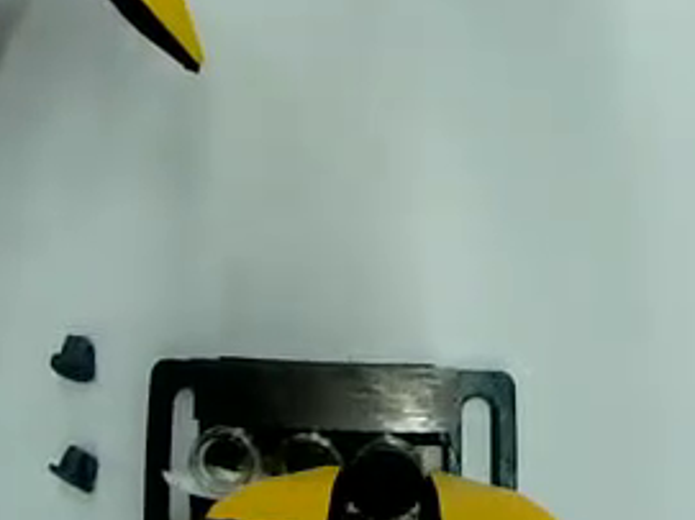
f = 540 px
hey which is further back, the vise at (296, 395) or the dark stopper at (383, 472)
vise

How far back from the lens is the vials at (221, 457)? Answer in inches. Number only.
5.9

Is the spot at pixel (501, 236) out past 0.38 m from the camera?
no

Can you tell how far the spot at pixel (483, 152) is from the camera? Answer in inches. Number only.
9.0

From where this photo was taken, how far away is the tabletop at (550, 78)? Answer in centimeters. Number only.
24.3

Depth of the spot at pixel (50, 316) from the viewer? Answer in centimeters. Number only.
20.8

